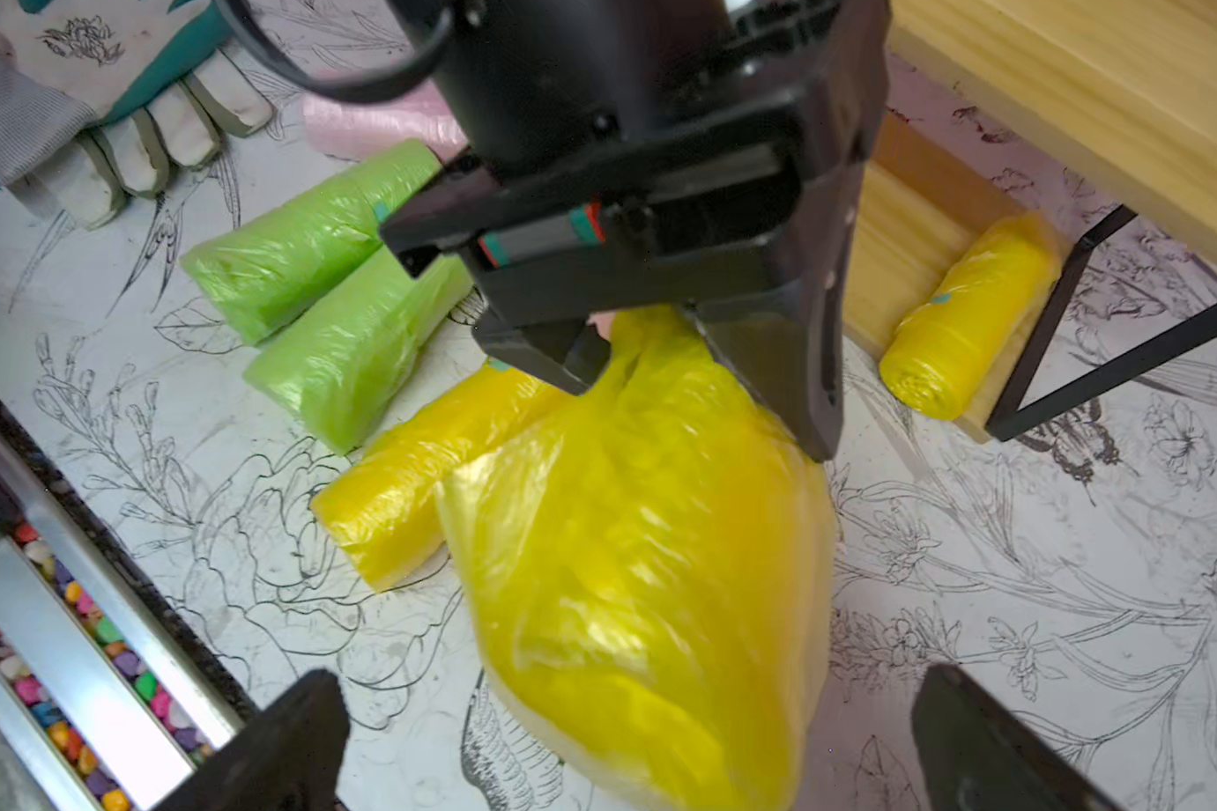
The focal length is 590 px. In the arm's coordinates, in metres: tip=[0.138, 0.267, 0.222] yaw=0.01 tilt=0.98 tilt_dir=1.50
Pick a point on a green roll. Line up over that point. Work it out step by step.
Green roll: at (283, 259)
Spot straight below the gripper: (631, 704)
Offset right in the picture ≈ -0.166 m
Offset up in the picture ≈ 0.195 m
Picture right, in the arm's axes = (cos(yaw), sin(yaw)) = (cos(0.01), sin(0.01)) = (1.000, 0.010)
Picture up, in the arm's axes = (-sin(yaw), cos(yaw)) = (-0.010, 1.000)
Move = offset right × picture right + offset up × picture up = -0.166 × (1.000, 0.010) + 0.195 × (-0.010, 1.000) = (-0.168, 0.193) m
Target = tip + move = (0.138, 0.267) + (-0.168, 0.193) = (-0.030, 0.460) m
Length of the move = √((-0.168)² + 0.193²) = 0.256 m
Lined up before the move (within 0.02 m)? 0.256 ≥ 0.02, so no
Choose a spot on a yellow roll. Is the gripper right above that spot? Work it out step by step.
Yellow roll: at (953, 336)
Spot straight below the gripper: (631, 704)
Offset right in the picture ≈ 0.208 m
Offset up in the picture ≈ 0.184 m
Picture right, in the arm's axes = (cos(yaw), sin(yaw)) = (cos(0.01), sin(0.01)) = (1.000, 0.010)
Picture up, in the arm's axes = (-sin(yaw), cos(yaw)) = (-0.010, 1.000)
Move = offset right × picture right + offset up × picture up = 0.208 × (1.000, 0.010) + 0.184 × (-0.010, 1.000) = (0.206, 0.186) m
Target = tip + move = (0.138, 0.267) + (0.206, 0.186) = (0.344, 0.453) m
Length of the move = √(0.206² + 0.186²) = 0.278 m
Lined up (within 0.02 m)? 0.278 ≥ 0.02, so no
